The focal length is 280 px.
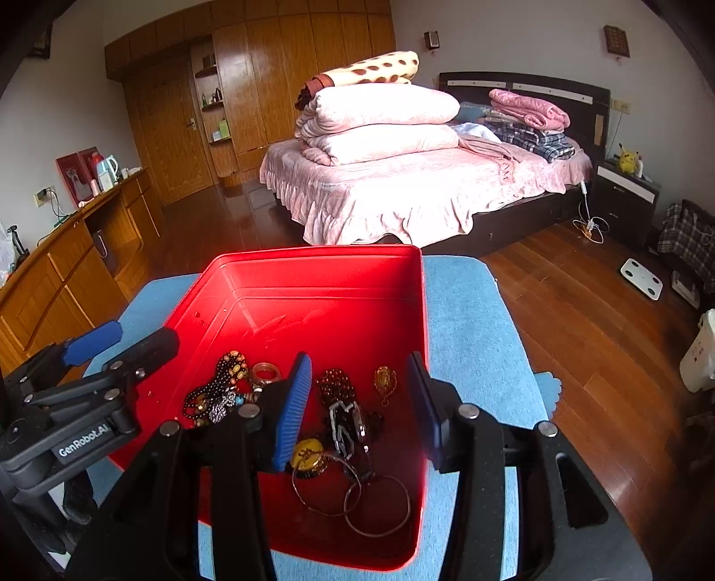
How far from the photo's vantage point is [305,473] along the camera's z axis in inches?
6.28

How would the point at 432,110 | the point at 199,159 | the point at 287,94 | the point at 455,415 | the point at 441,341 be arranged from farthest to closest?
the point at 199,159
the point at 287,94
the point at 432,110
the point at 441,341
the point at 455,415

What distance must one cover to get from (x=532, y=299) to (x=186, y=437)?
1.162 m

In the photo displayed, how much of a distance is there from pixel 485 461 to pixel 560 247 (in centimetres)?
159.1

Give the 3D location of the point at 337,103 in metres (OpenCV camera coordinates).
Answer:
(-0.076, -0.657, 0.785)

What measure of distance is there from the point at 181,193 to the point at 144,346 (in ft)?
12.946

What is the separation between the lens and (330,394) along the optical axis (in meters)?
0.204

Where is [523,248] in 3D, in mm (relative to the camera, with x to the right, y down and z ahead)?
(839, -228, 1211)

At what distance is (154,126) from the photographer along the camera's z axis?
7.534 ft

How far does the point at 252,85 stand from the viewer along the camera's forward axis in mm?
2239

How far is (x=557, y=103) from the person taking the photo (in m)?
1.307

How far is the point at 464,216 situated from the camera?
921 millimetres

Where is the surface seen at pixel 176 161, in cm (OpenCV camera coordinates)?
(-241.9, -174.4, 273.2)

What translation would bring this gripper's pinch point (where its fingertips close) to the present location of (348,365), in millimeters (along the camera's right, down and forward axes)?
(-10, 27, 108)

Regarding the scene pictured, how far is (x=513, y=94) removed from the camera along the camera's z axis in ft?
3.491

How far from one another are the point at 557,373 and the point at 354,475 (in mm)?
843

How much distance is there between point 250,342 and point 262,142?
3.187 m

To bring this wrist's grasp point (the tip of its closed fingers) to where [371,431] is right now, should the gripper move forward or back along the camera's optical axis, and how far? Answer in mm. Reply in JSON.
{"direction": "forward", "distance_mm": 48}

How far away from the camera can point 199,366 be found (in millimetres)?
245

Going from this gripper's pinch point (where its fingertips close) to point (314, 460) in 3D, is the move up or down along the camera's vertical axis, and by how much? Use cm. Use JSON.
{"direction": "down", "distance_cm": 8.0}

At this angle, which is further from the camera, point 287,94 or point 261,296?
point 287,94

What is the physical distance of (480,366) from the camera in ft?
0.711

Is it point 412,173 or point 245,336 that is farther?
point 412,173

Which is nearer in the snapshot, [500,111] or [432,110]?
[432,110]

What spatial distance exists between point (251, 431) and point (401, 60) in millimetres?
1257

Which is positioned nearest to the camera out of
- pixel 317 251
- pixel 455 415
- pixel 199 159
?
pixel 455 415

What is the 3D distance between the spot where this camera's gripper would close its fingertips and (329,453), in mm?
80
